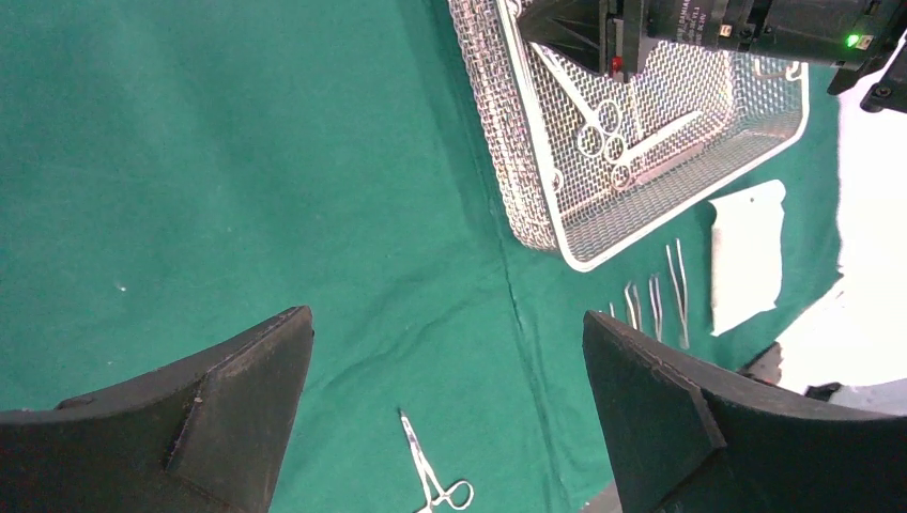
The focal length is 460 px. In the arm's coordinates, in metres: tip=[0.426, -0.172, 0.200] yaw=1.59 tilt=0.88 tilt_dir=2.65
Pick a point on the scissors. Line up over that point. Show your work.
Scissors: pixel (426, 475)
Where the gripper would land: (309, 254)
Gap right in the image ≈ 0.088 m
Gap up in the image ≈ -0.191 m
Image right, in the arm's axes = (cos(yaw), sin(yaw)) = (cos(1.59), sin(1.59)) = (-0.019, 1.000)
Image up, in the arm's axes = (-sin(yaw), cos(yaw)) = (-1.000, -0.019)
Move = gap right × image right + gap up × image up = 0.088 × (-0.019, 1.000) + (-0.191) × (-1.000, -0.019) = (0.189, 0.092) m
Target = tip + move = (0.426, -0.172) + (0.189, 0.092) = (0.615, -0.080) m
Length of the move = √(0.189² + 0.092²) = 0.210 m
Lined up already (within 0.02 m)? 0.210 ≥ 0.02, so no
